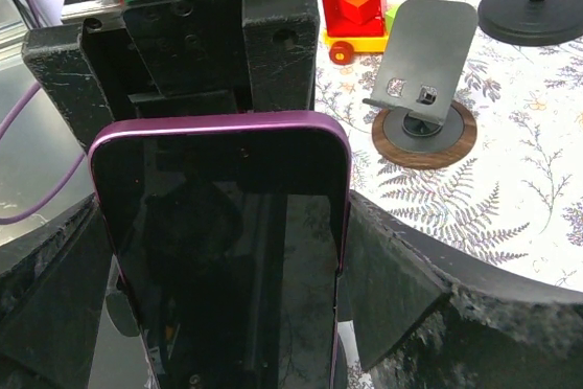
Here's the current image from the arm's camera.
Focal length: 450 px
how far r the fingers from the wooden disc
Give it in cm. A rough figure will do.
31 cm
